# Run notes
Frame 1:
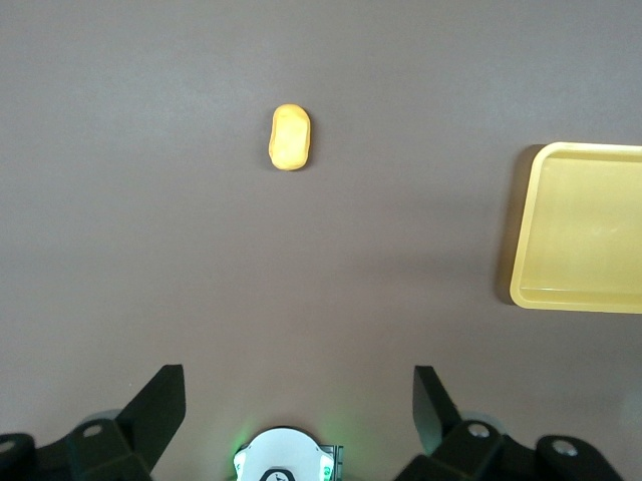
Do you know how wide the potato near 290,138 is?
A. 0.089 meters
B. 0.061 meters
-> B
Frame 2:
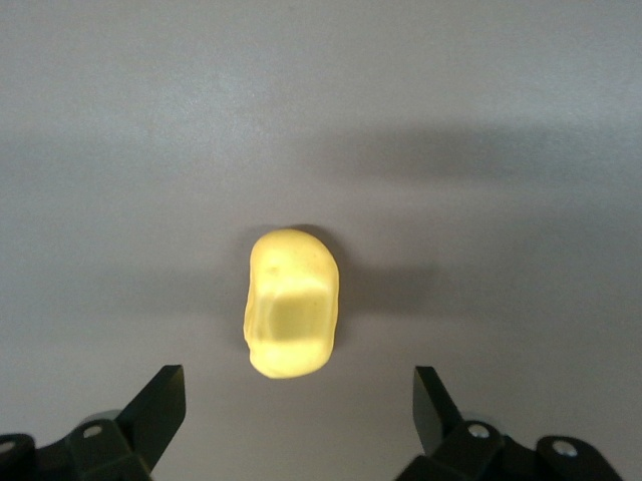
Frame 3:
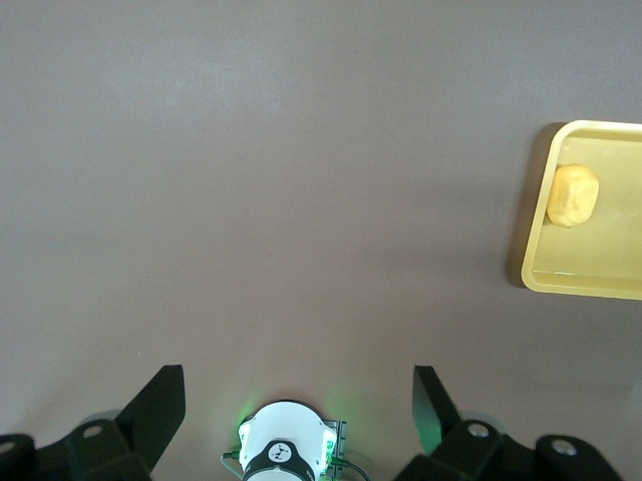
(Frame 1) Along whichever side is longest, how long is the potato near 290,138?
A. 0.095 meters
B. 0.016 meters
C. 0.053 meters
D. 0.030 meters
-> A
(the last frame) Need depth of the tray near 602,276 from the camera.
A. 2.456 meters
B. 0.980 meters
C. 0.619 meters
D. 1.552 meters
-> C
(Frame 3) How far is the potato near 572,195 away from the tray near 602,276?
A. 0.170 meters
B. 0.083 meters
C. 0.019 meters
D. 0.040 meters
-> A
